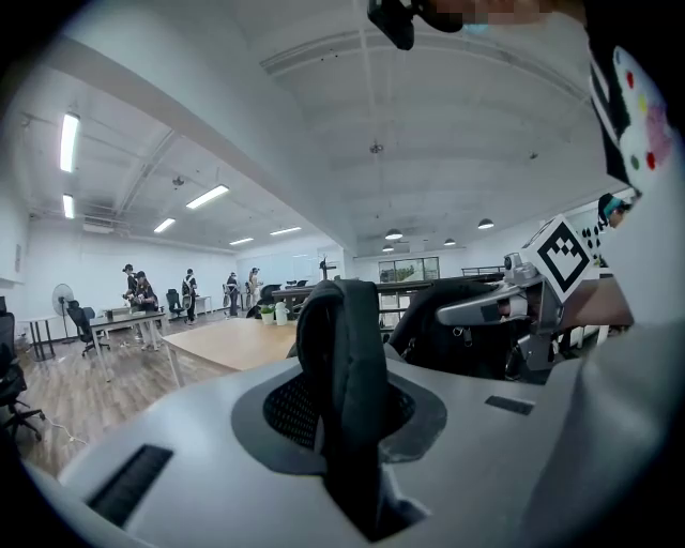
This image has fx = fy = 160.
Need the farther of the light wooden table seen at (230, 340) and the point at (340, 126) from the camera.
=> the point at (340, 126)
